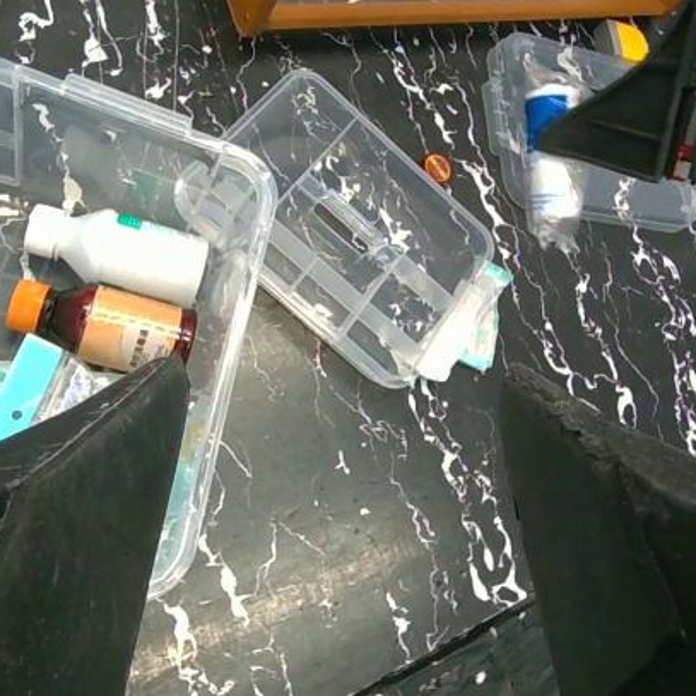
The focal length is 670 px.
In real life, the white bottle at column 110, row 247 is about 9.9 cm long.
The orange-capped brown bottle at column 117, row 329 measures 4.2 cm across.
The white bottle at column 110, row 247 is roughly 4.1 cm across.
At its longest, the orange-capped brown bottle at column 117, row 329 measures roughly 9.8 cm.
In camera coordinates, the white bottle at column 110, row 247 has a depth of 38.0 cm.
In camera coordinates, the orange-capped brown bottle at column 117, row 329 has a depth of 36.5 cm.
